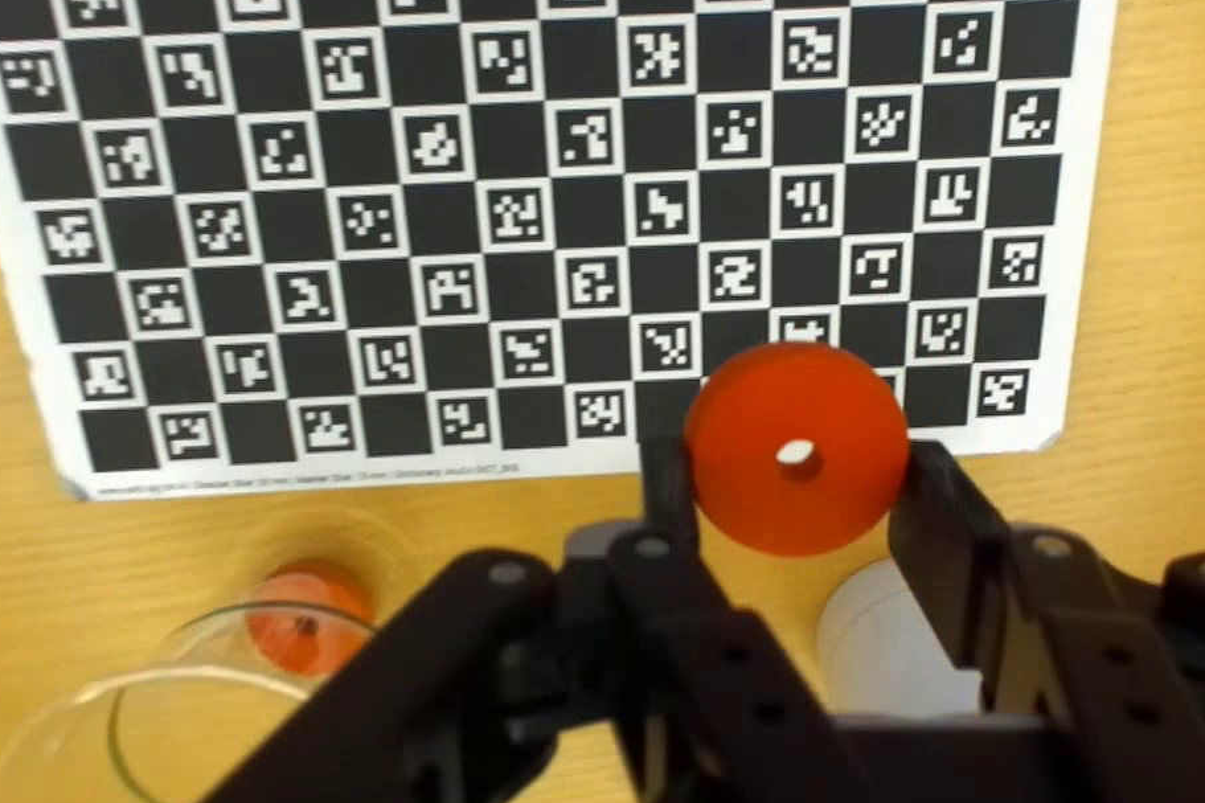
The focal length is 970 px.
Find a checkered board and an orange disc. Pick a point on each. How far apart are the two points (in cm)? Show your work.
Checkered board: pixel (441, 154), depth ≈ 25.8 cm
Orange disc: pixel (794, 421), depth ≈ 15.9 cm
Offset in the image plane ≈ 10.1 cm
Depth offset = 25.8 − 15.9 = 9.9 cm
Distance = √(offset in the image plane² + depth offset²) = √(10.1² + 9.9²) = 14.1 cm
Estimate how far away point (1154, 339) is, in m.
0.296
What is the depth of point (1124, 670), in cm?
9.5
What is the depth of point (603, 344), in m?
0.279
